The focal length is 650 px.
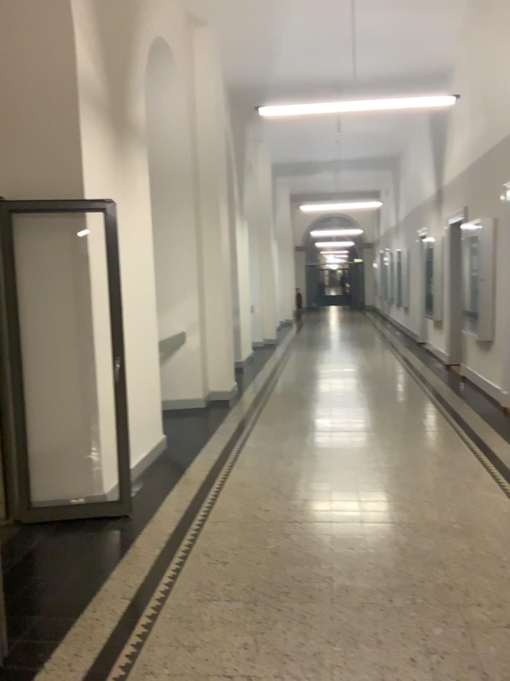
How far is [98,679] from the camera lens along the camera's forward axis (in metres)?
2.61

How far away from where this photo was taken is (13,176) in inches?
168

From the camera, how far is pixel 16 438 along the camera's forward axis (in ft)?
14.4

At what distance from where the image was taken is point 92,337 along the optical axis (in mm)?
4401

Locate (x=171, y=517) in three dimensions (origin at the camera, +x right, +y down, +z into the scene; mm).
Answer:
(-535, 1139, 4188)

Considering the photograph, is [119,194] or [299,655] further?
[119,194]

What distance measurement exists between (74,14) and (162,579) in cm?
365

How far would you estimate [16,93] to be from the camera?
4.21 metres

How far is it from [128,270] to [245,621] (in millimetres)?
2881

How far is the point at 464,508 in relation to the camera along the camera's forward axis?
4.22 metres

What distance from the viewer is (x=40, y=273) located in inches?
171

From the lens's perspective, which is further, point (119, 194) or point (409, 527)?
point (119, 194)

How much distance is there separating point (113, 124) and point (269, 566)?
3.26 meters

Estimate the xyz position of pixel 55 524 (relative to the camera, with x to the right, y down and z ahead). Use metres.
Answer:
(-1.28, 1.18, 4.19)

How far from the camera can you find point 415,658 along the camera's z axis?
8.67 feet

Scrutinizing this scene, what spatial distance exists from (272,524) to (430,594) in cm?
122

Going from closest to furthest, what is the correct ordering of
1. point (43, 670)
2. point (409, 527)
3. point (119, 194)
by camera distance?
point (43, 670)
point (409, 527)
point (119, 194)

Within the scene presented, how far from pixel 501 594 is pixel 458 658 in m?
0.63

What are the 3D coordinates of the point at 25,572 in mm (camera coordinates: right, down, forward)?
(-1241, 1254, 3536)

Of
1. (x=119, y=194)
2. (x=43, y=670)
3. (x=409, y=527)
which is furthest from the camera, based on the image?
(x=119, y=194)

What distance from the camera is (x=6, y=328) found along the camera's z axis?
425cm

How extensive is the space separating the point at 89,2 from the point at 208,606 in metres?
3.95
